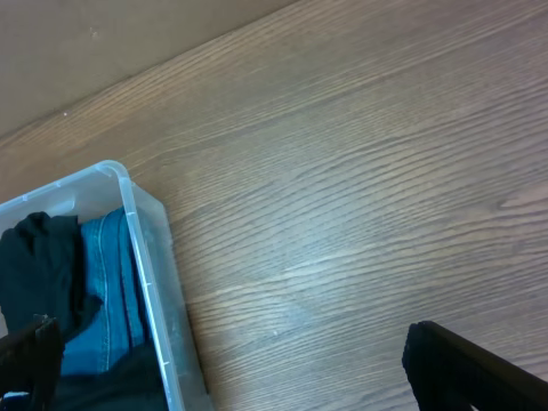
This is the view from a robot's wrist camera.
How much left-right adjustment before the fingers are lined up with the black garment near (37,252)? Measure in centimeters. 24.2 cm to the left to line up with the black garment near (37,252).
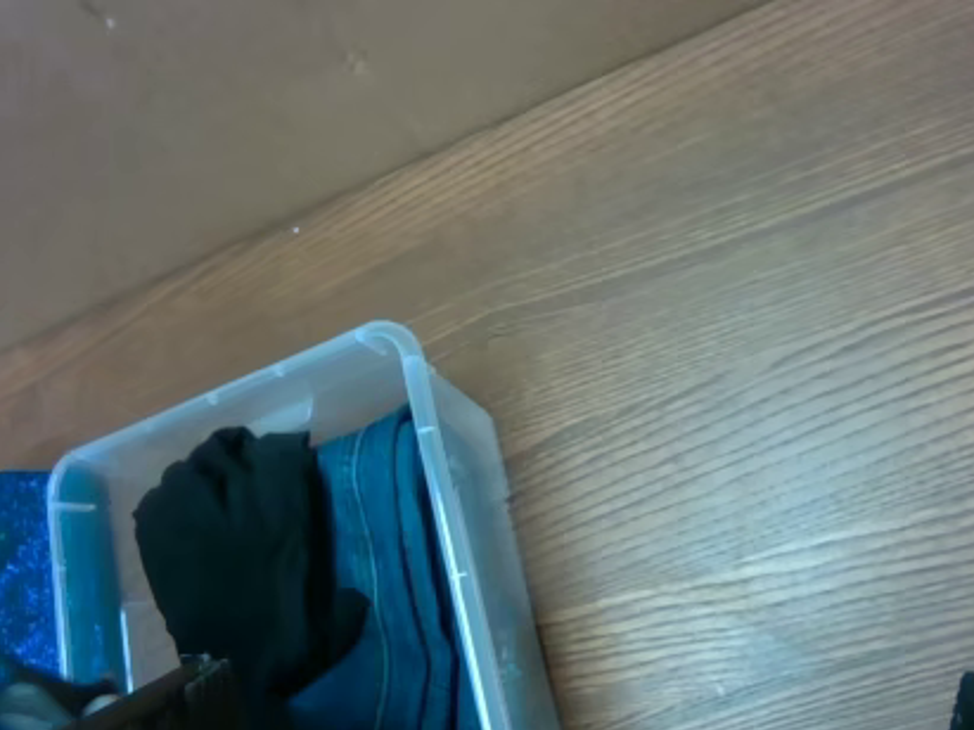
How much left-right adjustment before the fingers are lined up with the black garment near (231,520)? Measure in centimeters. 22.2 cm to the left to line up with the black garment near (231,520).
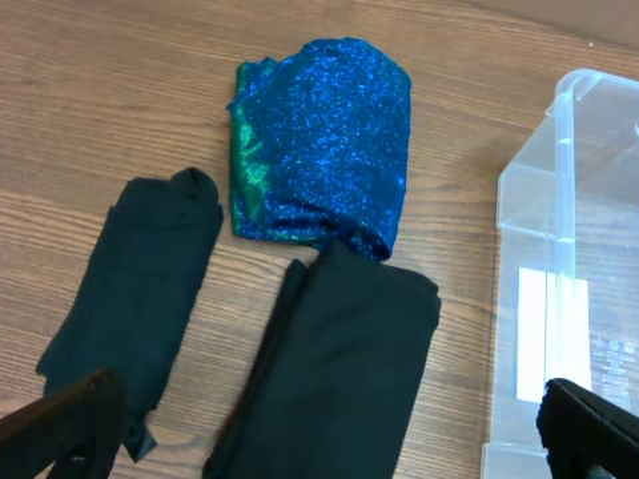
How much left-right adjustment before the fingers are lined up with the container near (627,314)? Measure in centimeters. 29.7 cm to the right to line up with the container near (627,314).
